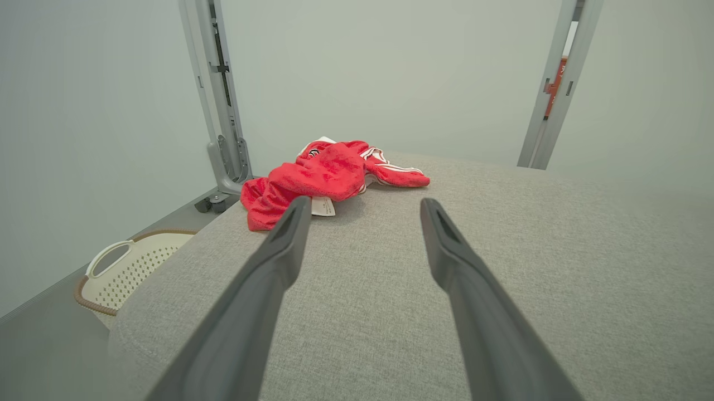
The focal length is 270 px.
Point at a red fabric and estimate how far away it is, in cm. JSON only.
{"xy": [333, 170], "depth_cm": 35.6}
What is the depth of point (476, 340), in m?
0.064
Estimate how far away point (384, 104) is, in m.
0.836
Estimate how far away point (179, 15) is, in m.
0.772
